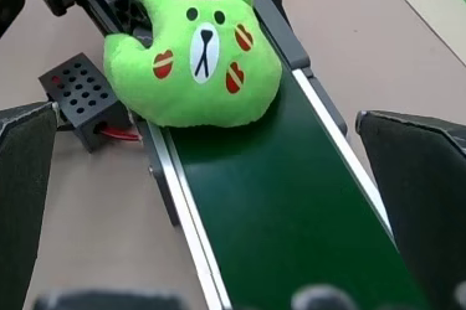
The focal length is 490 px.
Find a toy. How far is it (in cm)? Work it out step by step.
Position in the image: (210, 67)
Edges: (104, 54), (277, 59)
Span in the image = √((277 − 104)² + (59 − 54)²) = 173 px
Physical span ≈ 9.6 cm
Distance = focal length × physical span / span in the image = 490 × 9.6 / 173 = 27.2 cm
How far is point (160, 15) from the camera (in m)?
0.268
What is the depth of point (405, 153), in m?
0.084
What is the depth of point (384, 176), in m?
0.092
